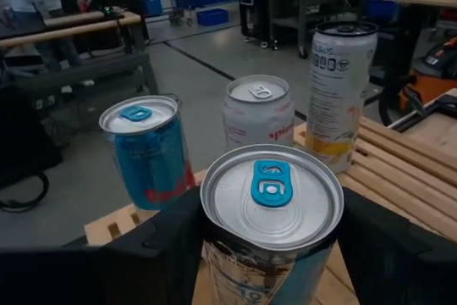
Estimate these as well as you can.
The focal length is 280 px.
If you removed whichever of the blue-tabbed can located at (272, 199) or the blue can located at (146, 152) is further right in the image, which would remain? -> The blue can.
From which side should air be blown at the tall pale can located at (341, 85) to move it away from the photo's middle, left or right? -> Left.
Pulling the tall pale can located at (341, 85) to centre it in the picture: is the leading edge its right or left side? -> Left.
If you trim the photo inward from its left edge, which gets cut off first, the blue can located at (146, 152) or the blue-tabbed can located at (272, 199)? -> The blue can.
Relative to the blue-tabbed can located at (272, 199), does the tall pale can located at (341, 85) belong to the foreground or the background of the shot? -> The background.
